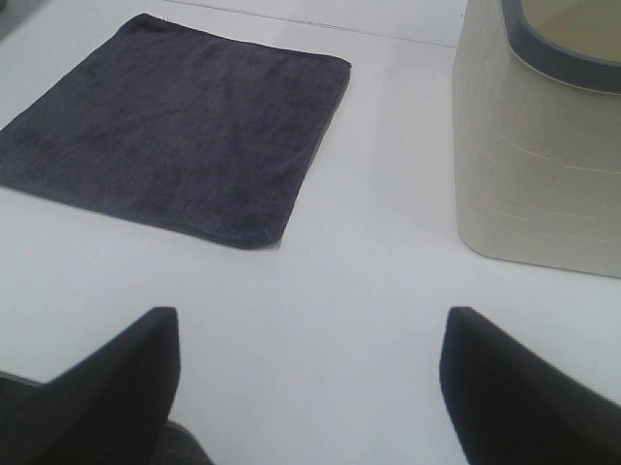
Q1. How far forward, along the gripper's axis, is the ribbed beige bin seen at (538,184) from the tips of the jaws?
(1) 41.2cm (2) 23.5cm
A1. 2

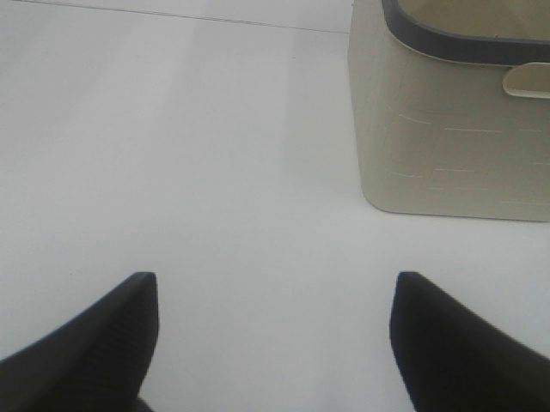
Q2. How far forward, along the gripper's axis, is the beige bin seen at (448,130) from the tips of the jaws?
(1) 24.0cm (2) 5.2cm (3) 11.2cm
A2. 1

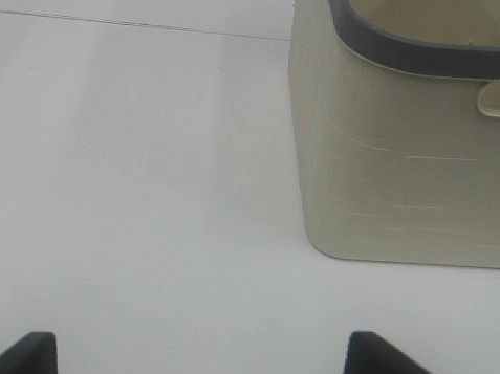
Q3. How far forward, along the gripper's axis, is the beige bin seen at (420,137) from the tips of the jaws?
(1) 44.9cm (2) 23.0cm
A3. 2

